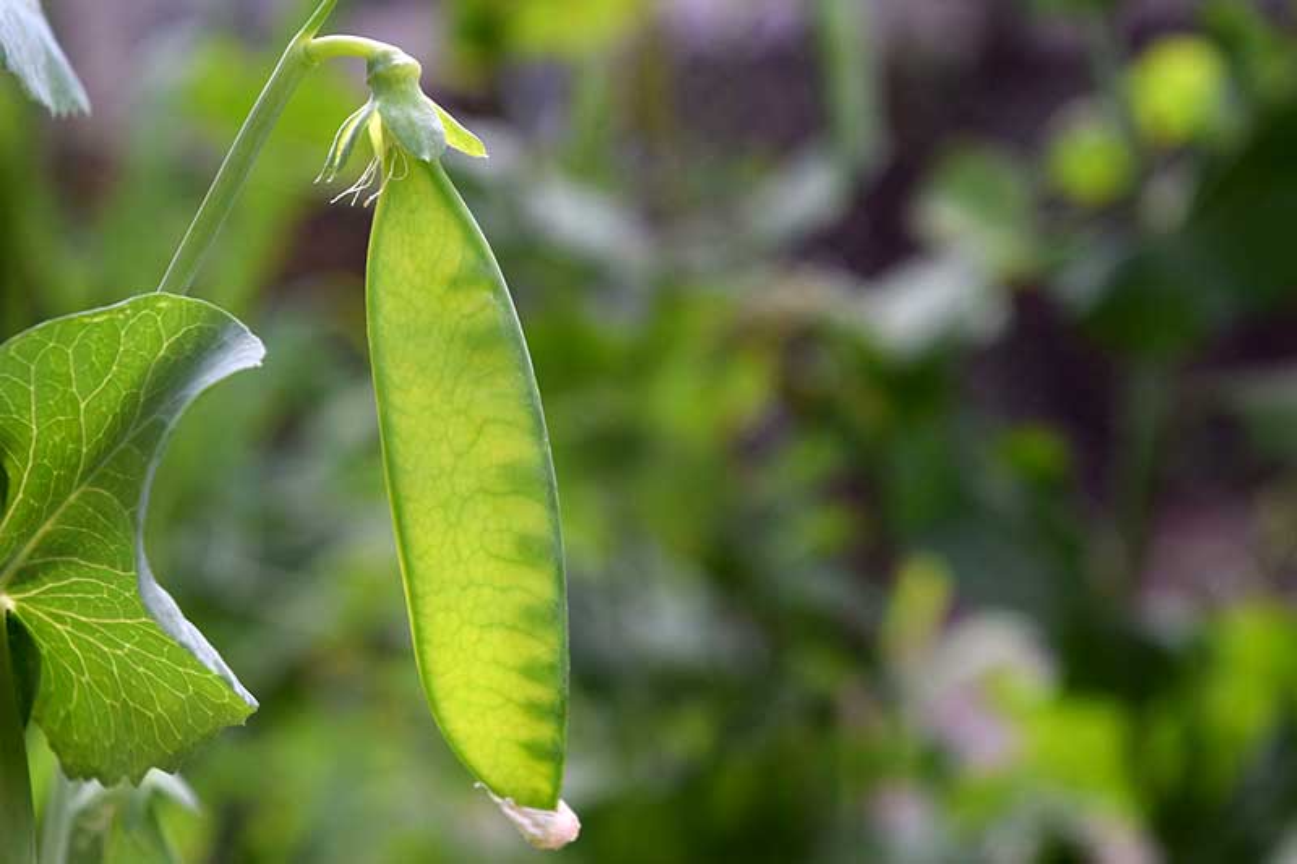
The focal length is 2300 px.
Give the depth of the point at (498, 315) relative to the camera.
24.3 centimeters
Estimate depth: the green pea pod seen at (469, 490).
24.5 centimeters
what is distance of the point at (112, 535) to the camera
24.8 centimeters
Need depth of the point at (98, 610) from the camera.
25.5 centimeters
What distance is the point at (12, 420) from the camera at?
24.6 centimeters
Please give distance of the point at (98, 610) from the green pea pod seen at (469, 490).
4.5 centimeters
